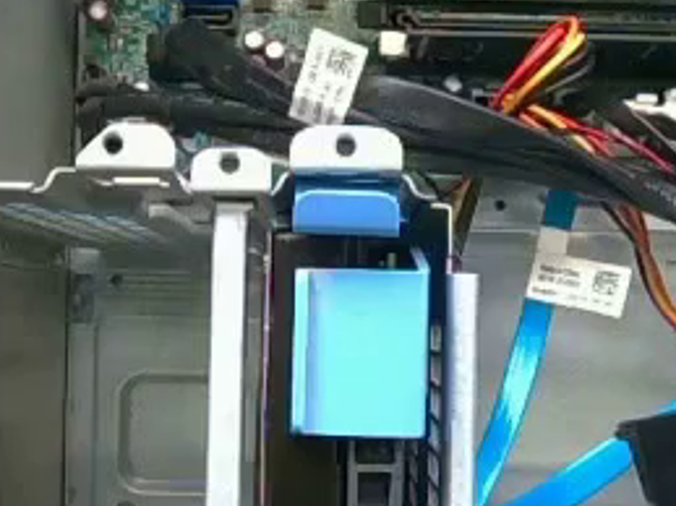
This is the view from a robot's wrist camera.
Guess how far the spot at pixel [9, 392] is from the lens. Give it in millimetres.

Approx. 255 millimetres.

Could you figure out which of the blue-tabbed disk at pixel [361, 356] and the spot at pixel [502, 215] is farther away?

The spot at pixel [502, 215].

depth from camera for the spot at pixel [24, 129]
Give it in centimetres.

Approx. 24.6 centimetres.

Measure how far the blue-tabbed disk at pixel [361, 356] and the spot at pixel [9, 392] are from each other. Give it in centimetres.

Approx. 12.7 centimetres.

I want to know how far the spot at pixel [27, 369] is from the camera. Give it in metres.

Approx. 0.271 metres.

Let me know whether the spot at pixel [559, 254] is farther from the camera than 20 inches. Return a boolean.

False

